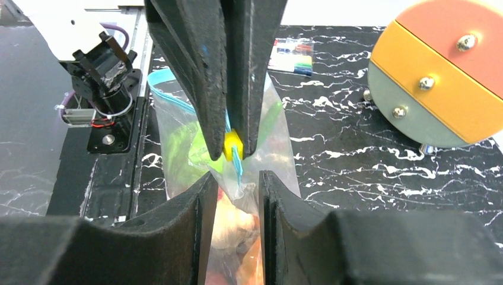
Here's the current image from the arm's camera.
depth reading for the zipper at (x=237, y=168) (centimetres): 11.8
